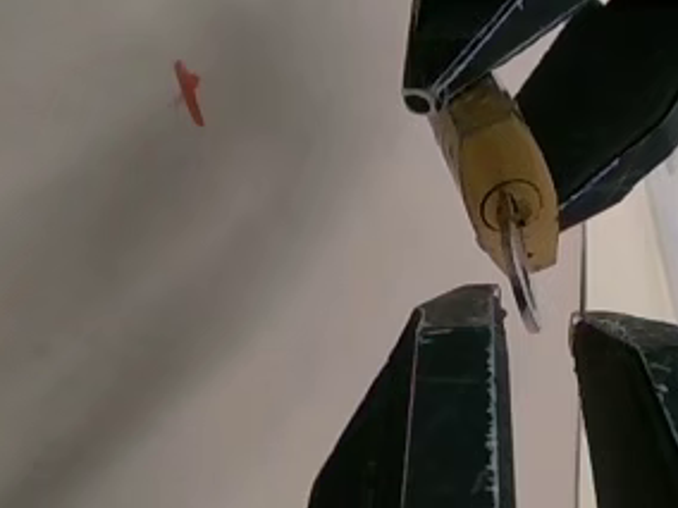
Input: What's farther from the viewpoint: the surface at (32,249) or the surface at (633,239)?
Output: Looks like the surface at (633,239).
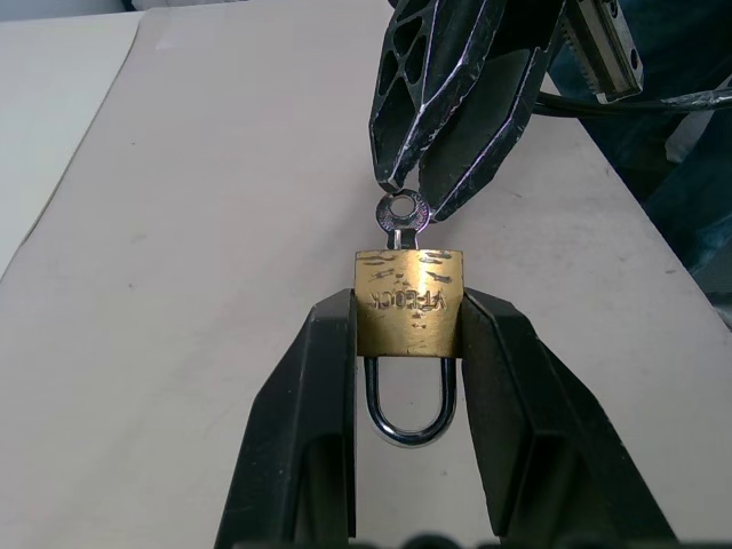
Input: What's farther from the viewpoint: the surface at (247,302) or the surface at (437,124)?
Output: Looks like the surface at (247,302).
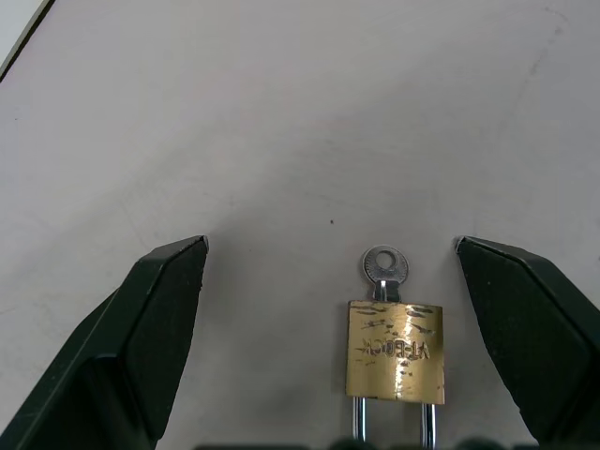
Input: What's farther from the viewpoint: the surface at (472,101) or the surface at (195,302)?
Output: Looks like the surface at (472,101).
